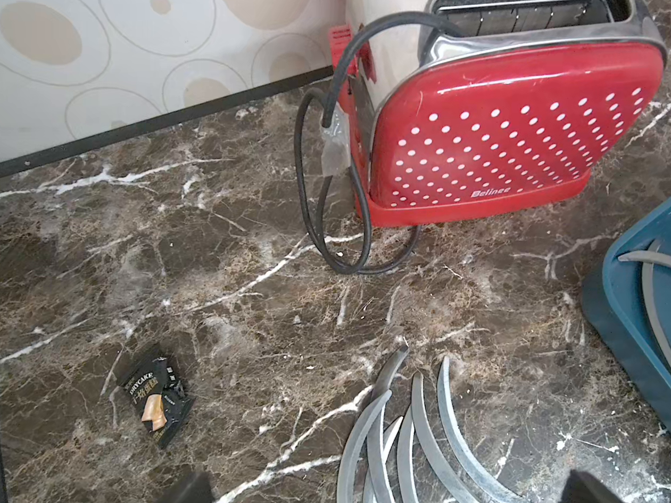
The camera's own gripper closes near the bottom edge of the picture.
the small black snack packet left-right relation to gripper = left
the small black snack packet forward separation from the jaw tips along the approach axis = 20 centimetres
